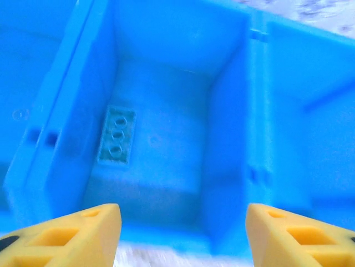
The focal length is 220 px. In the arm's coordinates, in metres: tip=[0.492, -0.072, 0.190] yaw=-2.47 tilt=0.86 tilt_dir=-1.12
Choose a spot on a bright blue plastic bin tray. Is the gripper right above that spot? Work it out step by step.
Bright blue plastic bin tray: pixel (256, 111)
Where the gripper would land: (147, 220)
Offset right in the picture ≈ 0.074 m
Offset up in the picture ≈ 0.082 m
Picture right, in the arm's axes = (cos(yaw), sin(yaw)) = (cos(-2.47), sin(-2.47)) = (-0.783, -0.622)
Picture up, in the arm's axes = (-sin(yaw), cos(yaw)) = (0.622, -0.783)
Move = offset right × picture right + offset up × picture up = 0.074 × (-0.783, -0.622) + 0.082 × (0.622, -0.783) = (-0.007, -0.110) m
Target = tip + move = (0.492, -0.072) + (-0.007, -0.110) = (0.485, -0.182) m
Length of the move = √((-0.007)² + (-0.110)²) = 0.110 m
Lined up (within 0.02 m)? 0.110 ≥ 0.02, so no
